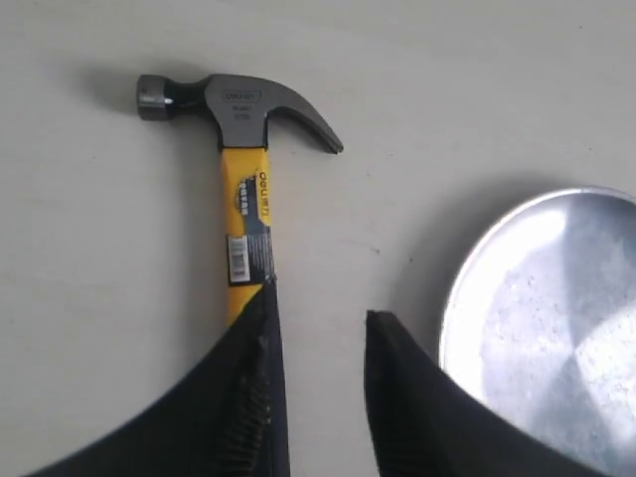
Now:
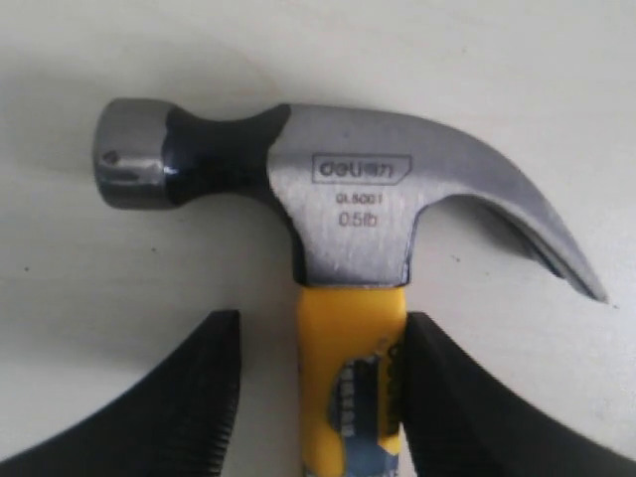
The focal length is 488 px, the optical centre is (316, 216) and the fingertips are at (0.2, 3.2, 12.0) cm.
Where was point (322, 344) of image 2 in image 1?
[231, 172]
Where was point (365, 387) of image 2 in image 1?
[250, 190]
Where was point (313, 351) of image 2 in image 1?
[228, 176]
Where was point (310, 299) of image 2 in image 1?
[225, 153]
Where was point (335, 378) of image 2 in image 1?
[237, 187]
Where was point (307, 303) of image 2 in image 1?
[224, 155]
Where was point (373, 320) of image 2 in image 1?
[251, 160]
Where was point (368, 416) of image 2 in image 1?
[253, 204]
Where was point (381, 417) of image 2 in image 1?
[259, 206]
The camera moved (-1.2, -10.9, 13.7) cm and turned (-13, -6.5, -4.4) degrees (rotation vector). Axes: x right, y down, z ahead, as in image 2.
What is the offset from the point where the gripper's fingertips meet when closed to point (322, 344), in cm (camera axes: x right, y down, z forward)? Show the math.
In image 1: (231, 172)
Lens distortion: small
With the camera's turn undone = (231, 172) rotated by (13, 6.5, 4.4) degrees = (293, 53)
Disparity in y = 53 − 344 = -291 px
Pixels from centre = 53 − 216 = -163 px
Depth = (focal length × move down − pixels from centre × move ahead) / disparity = (488 × (-10.9) − (-163) × 13.7) / (-291) = (-5319.2 − (-2233.1)) / (-291) = -3086.1 / (-291) = 10.6 cm
Right of the camera = (x − centre x) × depth / focal length = (322 − 316) × 10.6 / 488 = 0.1 cm
Down from the camera = (y − centre y) × depth / focal length = (344 − 216) × 10.6 / 488 = 2.8 cm
Offset = (right, down, depth) − fingertips = (0.1, 2.8, 10.6) − (0.2, 3.2, 12.0) = (-0.1, -0.4, -1.4) cm
Between the fingers? yes
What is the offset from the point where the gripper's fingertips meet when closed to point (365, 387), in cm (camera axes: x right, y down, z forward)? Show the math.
In image 1: (250, 190)
Lens distortion: small
With the camera's turn undone = (250, 190) rotated by (13, 6.5, 4.4) degrees = (311, 73)
Disparity in y = 73 − 387 = -314 px
Pixels from centre = 73 − 216 = -143 px
Depth = (focal length × move down − pixels from centre × move ahead) / disparity = (488 × (-10.9) − (-143) × 13.7) / (-314) = (-5319.2 − (-1959.1)) / (-314) = -3360.1 / (-314) = 10.7 cm
Right of the camera = (x − centre x) × depth / focal length = (365 − 316) × 10.7 / 488 = 1.1 cm
Down from the camera = (y − centre y) × depth / focal length = (387 − 216) × 10.7 / 488 = 3.7 cm
Offset = (right, down, depth) − fingertips = (1.1, 3.7, 10.7) − (0.2, 3.2, 12.0) = (0.9, 0.5, -1.3) cm
Between the fingers? yes
